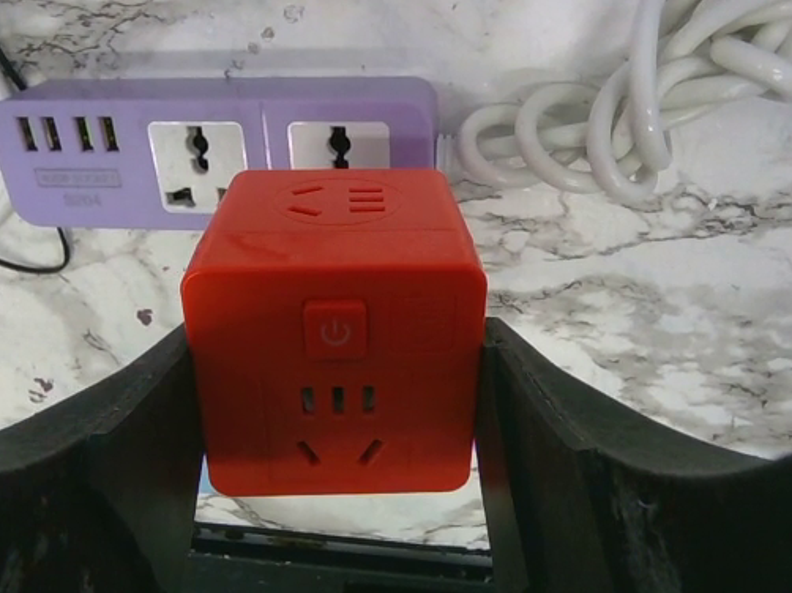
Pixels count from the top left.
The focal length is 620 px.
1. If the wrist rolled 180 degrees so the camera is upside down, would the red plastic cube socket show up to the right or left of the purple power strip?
Left.
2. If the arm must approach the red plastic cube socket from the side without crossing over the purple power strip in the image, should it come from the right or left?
Right.
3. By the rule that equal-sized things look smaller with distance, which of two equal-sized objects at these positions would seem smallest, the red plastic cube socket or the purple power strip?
The purple power strip.
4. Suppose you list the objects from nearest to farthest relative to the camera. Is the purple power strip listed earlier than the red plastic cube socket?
No.
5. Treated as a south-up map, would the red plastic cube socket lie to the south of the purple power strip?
No.
